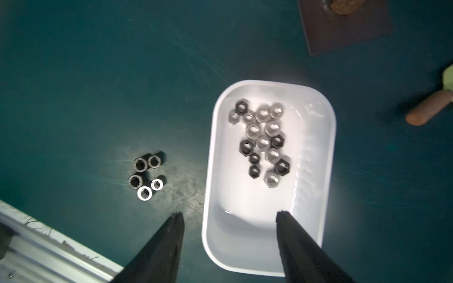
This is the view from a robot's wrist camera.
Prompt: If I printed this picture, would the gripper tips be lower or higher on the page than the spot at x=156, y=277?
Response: higher

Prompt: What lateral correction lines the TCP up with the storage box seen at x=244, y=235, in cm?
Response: 3.2 centimeters right

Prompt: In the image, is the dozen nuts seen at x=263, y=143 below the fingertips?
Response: no

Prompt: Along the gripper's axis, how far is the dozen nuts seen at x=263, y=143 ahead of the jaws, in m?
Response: approximately 0.177 meters

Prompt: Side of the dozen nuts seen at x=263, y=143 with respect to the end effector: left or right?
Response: right

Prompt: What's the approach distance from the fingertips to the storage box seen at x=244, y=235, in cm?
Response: approximately 11.2 centimeters

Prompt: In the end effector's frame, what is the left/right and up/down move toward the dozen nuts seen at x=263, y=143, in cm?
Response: 6.3 centimeters right and 4.1 centimeters down

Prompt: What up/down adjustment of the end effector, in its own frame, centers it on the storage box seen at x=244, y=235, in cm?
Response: 17.4 centimeters down

